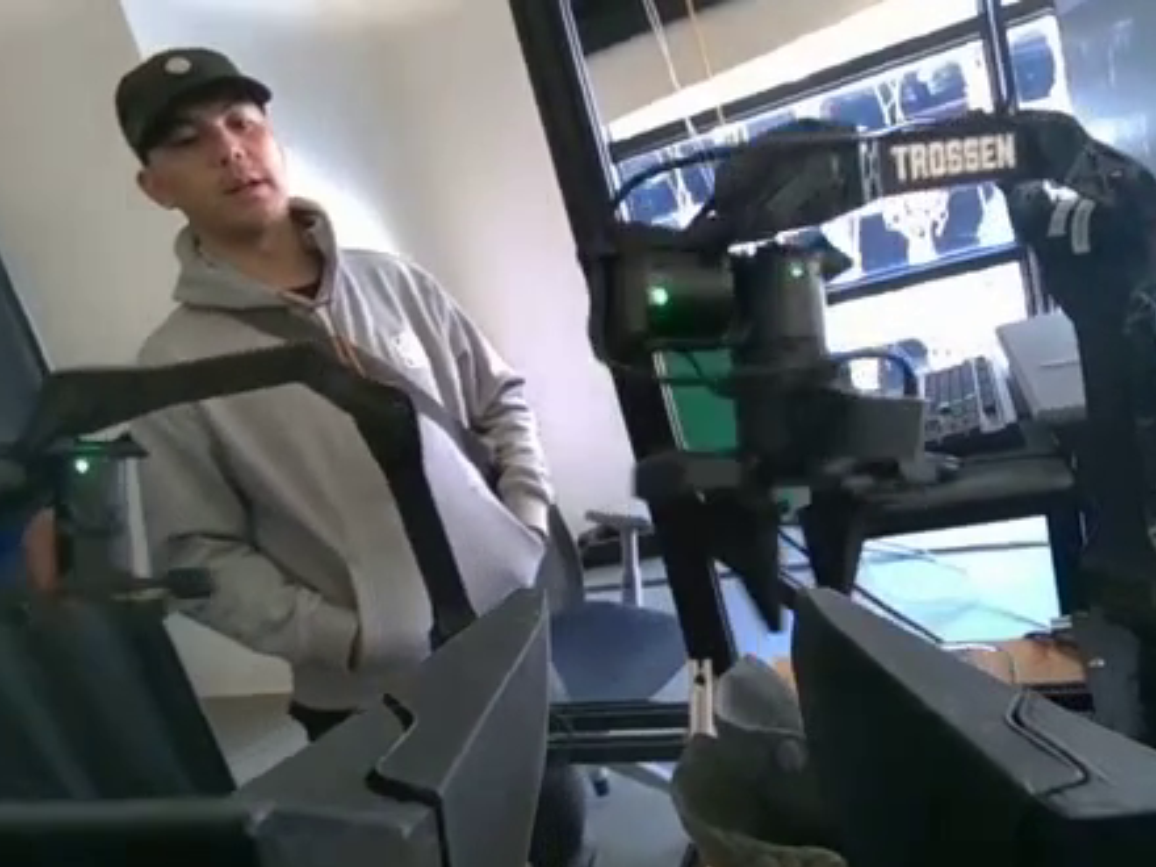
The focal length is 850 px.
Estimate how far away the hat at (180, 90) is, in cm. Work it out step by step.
Real span ≈ 12.9 cm
Edge pixels: (118, 116), (235, 68)
Span in pixels = sqrt((235 - 118)^2 + (116 - 68)^2) = 126 px
Depth = focal length * real span / span in pixels = 850 * 12.9 / 126 = 87.0 cm
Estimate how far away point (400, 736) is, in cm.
6.6
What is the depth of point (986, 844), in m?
0.063
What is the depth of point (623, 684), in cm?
195.5
